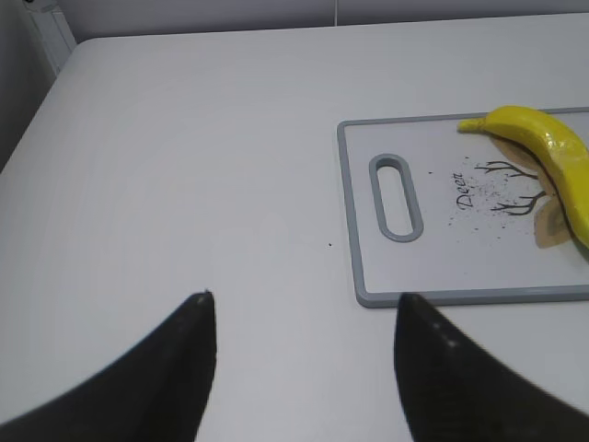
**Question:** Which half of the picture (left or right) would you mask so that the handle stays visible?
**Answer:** left

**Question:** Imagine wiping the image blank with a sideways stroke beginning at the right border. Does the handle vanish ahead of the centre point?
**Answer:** yes

